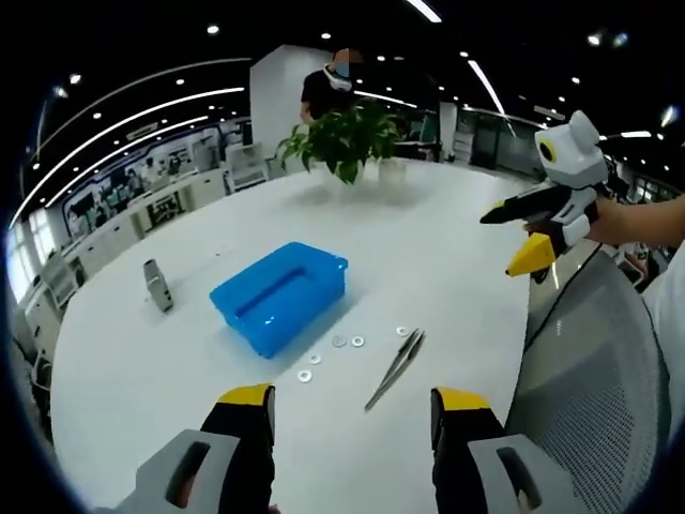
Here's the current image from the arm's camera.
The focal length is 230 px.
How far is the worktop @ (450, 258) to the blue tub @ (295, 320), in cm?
30.6 centimetres

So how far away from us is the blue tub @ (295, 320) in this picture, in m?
0.261 metres

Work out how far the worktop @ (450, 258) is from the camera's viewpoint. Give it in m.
0.408 metres

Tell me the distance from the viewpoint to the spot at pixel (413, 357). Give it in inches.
9.6 inches

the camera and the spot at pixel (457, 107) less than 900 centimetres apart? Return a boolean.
true

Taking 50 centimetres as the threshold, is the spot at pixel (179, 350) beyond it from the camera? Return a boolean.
false

